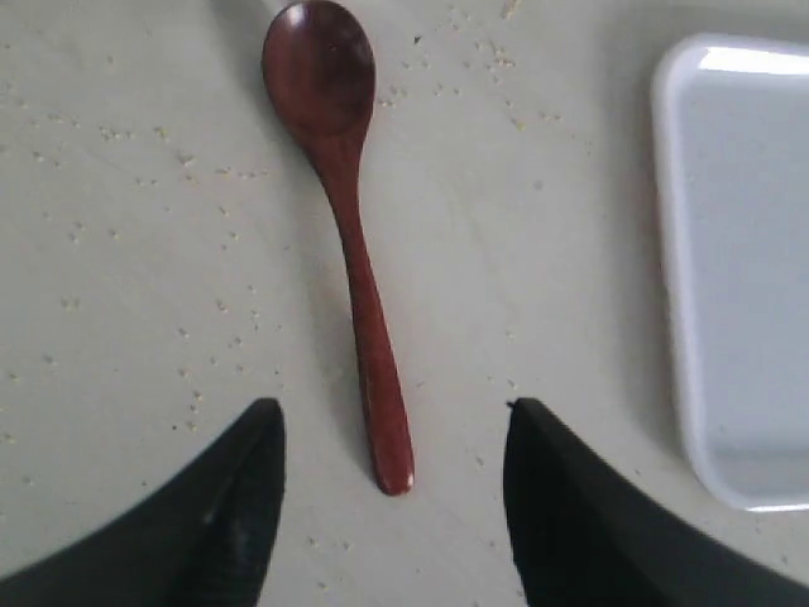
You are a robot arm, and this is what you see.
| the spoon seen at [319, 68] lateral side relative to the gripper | Left |
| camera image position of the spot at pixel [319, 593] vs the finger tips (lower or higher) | Lower |
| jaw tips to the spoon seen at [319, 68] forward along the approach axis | 0.136 m |
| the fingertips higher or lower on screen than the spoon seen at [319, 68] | Lower |
